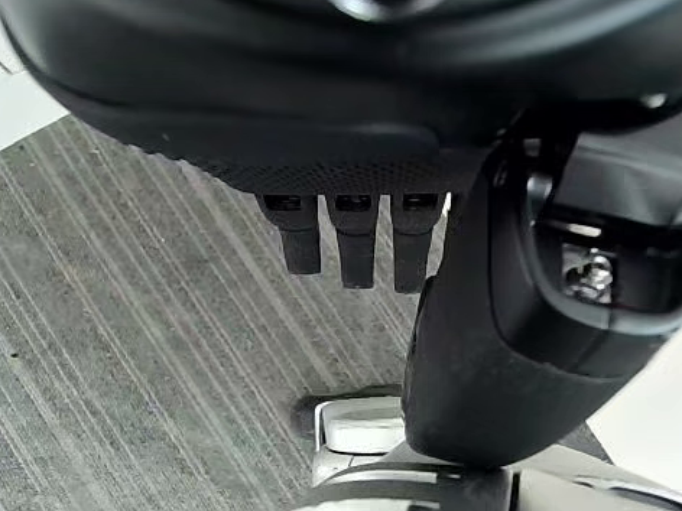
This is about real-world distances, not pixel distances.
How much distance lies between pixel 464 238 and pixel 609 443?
1.949 feet

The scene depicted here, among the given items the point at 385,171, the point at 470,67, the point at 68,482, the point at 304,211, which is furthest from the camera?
the point at 68,482

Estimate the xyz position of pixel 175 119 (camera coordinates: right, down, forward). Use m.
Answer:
(-0.023, -0.019, 0.065)

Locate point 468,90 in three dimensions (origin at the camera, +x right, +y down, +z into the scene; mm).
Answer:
(16, -21, 54)

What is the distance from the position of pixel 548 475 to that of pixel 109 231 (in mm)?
634

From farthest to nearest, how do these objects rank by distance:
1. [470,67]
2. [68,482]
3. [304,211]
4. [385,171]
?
[68,482]
[304,211]
[385,171]
[470,67]

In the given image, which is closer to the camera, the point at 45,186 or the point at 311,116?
the point at 311,116

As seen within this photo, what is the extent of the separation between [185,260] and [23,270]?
195 millimetres

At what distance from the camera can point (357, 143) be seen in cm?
6.9

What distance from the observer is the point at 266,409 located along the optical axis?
1.894 ft

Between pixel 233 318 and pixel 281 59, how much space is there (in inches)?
22.30

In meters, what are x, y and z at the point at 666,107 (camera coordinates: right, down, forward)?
(0.040, -0.018, 0.051)

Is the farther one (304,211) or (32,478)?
(32,478)

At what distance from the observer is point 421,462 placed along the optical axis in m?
0.093

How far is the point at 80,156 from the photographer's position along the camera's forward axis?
62.8cm

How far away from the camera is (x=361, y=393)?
578mm

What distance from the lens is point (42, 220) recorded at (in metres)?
0.614

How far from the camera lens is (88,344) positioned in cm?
59.0

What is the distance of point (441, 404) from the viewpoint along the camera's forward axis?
0.257ft

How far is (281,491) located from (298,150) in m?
0.590

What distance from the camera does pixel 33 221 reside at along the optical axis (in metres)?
0.613

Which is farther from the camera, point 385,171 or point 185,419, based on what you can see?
point 185,419
